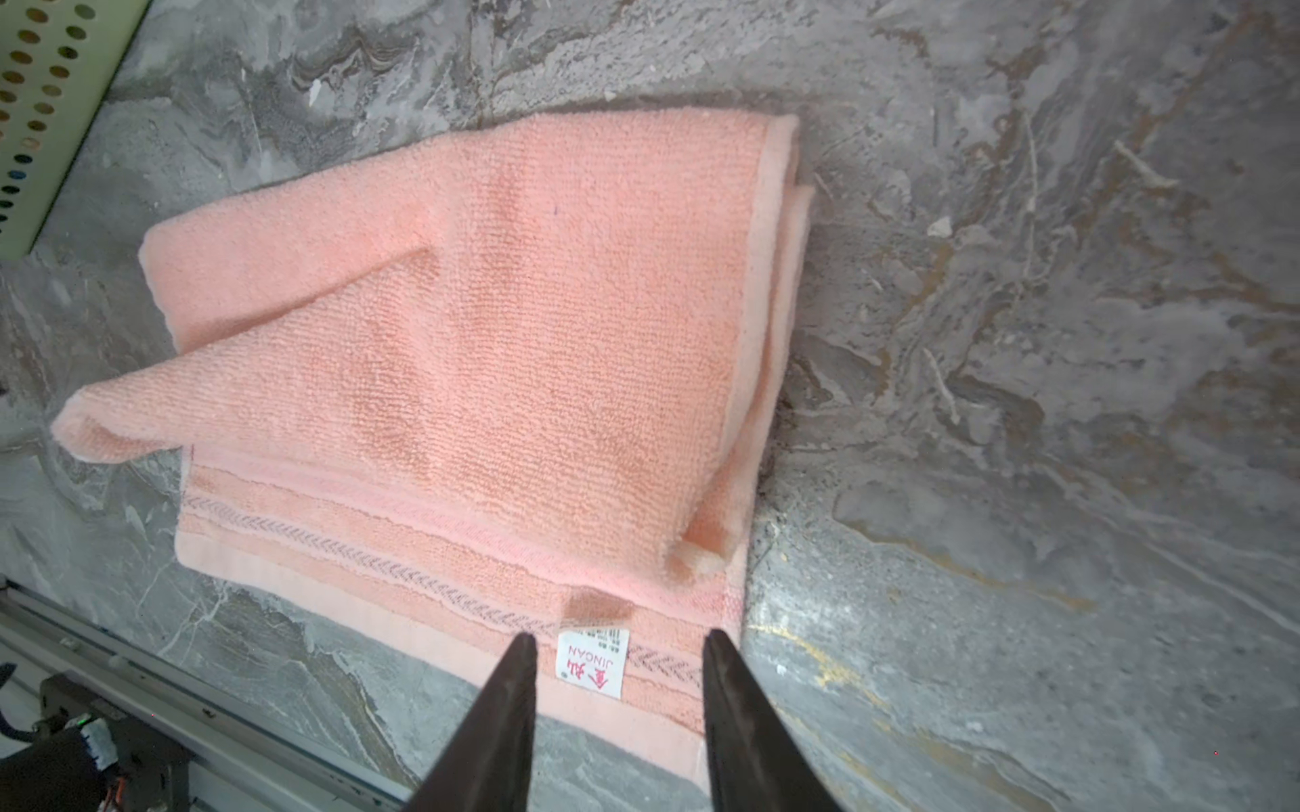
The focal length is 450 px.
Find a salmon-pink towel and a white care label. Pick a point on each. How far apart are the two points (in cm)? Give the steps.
Salmon-pink towel: at (462, 398), depth ≈ 16.5 cm
White care label: at (589, 649), depth ≈ 18.1 cm
Gap across the image ≈ 10.4 cm
Depth gap = 18.1 − 16.5 = 1.6 cm
Straight-line distance = √(gap across the image² + depth gap²) = √(10.4² + 1.6²) = 10.5 cm
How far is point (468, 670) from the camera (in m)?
0.21
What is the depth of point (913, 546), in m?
0.14
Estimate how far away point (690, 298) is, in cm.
13.9
